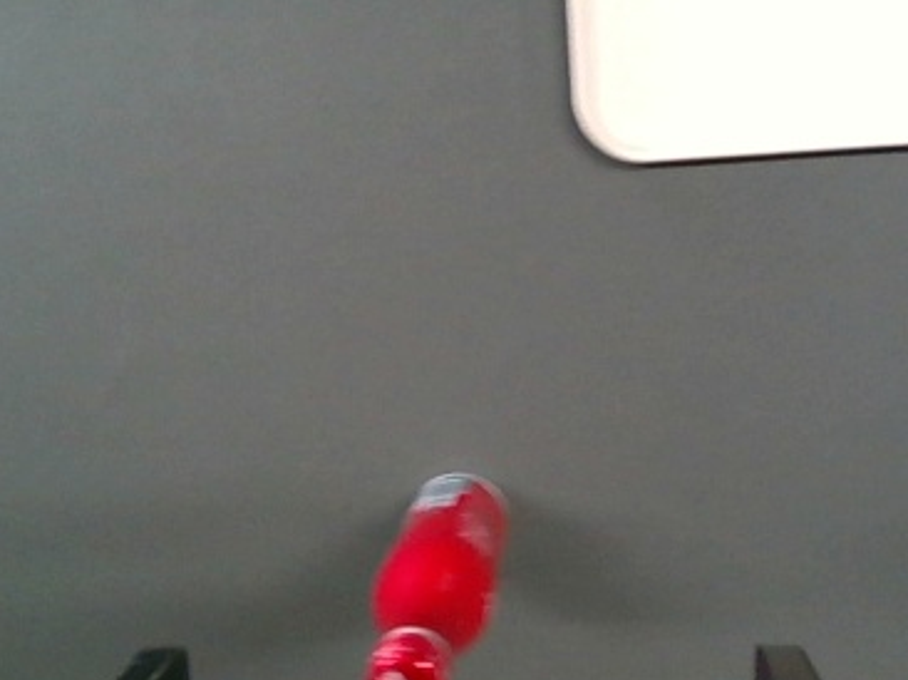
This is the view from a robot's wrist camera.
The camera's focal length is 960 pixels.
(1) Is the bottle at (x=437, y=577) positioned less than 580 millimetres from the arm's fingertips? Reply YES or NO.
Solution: YES.
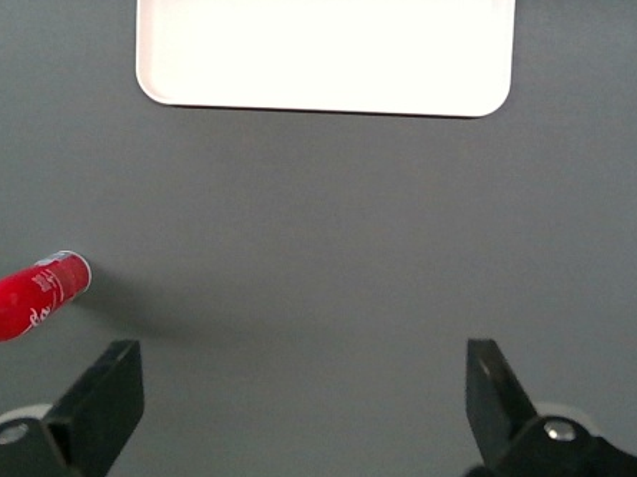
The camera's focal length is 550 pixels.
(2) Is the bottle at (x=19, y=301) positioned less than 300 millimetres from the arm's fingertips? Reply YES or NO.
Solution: NO.
